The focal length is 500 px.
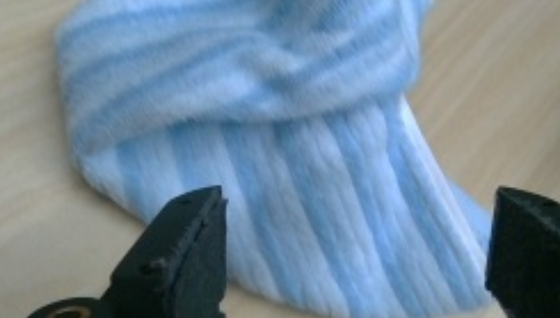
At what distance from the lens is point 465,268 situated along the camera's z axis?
0.563 ft

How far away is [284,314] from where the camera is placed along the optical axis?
180mm

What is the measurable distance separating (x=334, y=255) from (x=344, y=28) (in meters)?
0.08

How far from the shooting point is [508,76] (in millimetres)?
291

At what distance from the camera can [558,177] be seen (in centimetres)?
26.8

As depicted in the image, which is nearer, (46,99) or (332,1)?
(332,1)

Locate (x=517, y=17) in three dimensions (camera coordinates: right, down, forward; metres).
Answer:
(0.156, -0.093, 0.321)

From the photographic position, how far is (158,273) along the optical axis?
0.07 meters

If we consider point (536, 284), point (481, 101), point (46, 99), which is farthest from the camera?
point (481, 101)

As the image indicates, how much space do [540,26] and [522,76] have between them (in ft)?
0.18

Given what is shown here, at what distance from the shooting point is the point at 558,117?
292 mm

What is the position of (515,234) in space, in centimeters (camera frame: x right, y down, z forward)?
(4.4, 1.4, 8.9)

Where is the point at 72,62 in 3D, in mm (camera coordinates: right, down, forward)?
(-68, -31, 172)

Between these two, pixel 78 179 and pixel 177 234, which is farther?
pixel 78 179

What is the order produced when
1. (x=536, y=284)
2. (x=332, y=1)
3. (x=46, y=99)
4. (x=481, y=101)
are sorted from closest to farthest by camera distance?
(x=536, y=284) < (x=332, y=1) < (x=46, y=99) < (x=481, y=101)

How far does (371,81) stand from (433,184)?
0.149 ft

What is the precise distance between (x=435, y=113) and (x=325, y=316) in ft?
0.41

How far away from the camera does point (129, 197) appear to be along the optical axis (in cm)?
17.0

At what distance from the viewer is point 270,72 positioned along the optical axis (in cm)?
16.0

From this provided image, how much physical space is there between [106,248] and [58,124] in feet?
0.16

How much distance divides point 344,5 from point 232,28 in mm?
41

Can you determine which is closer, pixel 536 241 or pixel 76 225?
pixel 536 241

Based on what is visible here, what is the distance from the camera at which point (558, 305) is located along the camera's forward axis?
0.246 ft
